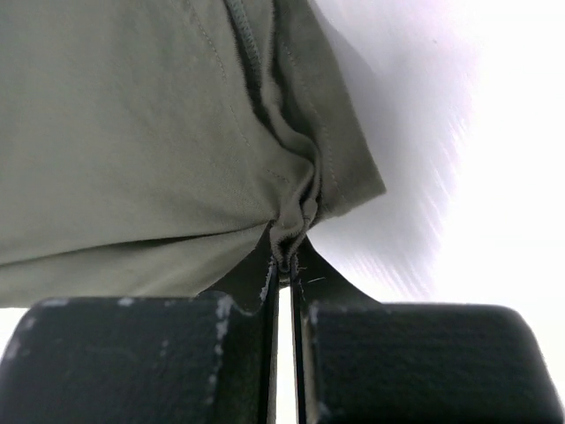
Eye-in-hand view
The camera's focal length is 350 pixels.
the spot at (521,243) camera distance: 13.5 centimeters.
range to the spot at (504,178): 13.0 centimeters.
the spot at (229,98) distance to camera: 14.4 centimeters.
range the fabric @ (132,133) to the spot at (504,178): 16.2 centimeters.
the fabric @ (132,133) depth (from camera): 16.2 centimeters.
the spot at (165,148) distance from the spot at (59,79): 6.2 centimeters.
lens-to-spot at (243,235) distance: 16.0 centimeters.
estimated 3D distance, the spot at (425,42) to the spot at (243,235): 10.9 centimeters.
